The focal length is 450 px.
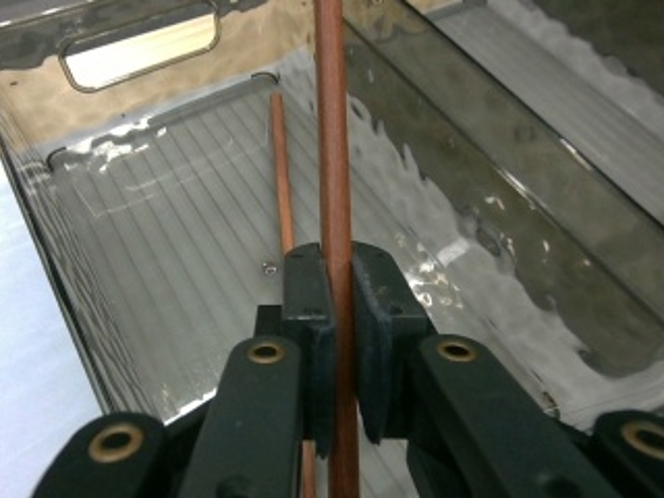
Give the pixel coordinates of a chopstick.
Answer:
(333, 156)

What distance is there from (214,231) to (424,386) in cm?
18.0

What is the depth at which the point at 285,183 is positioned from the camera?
0.243 meters

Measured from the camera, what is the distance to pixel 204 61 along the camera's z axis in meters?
0.260

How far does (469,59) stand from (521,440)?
0.599 ft

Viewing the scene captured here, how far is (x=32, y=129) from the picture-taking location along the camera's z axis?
0.228 m

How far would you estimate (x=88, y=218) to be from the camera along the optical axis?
224 millimetres

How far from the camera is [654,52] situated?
280 millimetres

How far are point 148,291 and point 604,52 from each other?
31.6 cm

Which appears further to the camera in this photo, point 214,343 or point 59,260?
point 214,343

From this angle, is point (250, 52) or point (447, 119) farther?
point (250, 52)

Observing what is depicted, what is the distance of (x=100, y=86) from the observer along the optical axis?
23.4 centimetres

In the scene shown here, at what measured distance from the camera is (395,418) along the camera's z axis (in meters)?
0.078

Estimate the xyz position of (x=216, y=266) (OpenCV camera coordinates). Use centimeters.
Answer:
(-5.7, 0.9, 21.9)

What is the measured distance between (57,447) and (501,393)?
0.184 metres

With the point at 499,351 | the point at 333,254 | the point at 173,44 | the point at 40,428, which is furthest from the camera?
the point at 173,44

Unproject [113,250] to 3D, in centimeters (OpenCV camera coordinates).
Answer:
(-11.0, 0.0, 21.7)

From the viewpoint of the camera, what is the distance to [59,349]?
0.631ft
